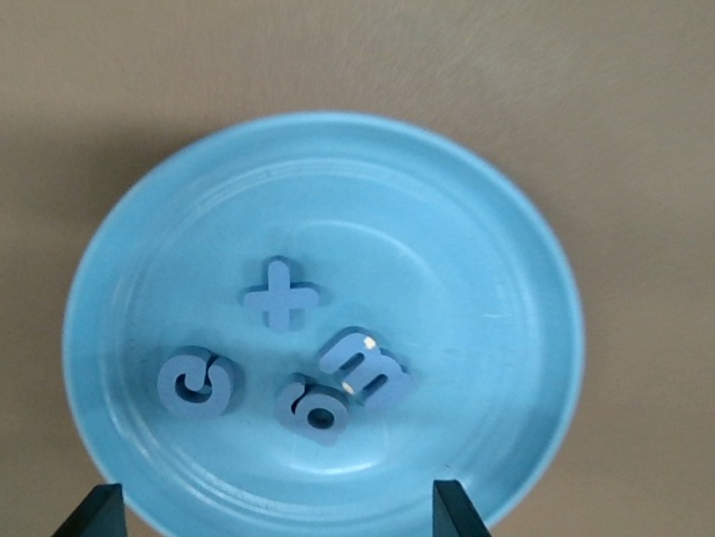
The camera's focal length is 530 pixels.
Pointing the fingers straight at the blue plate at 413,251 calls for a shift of 2.0 inches right and 2.9 inches up.
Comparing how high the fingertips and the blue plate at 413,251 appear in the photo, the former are lower.
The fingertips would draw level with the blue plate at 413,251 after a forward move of 1.9 inches.
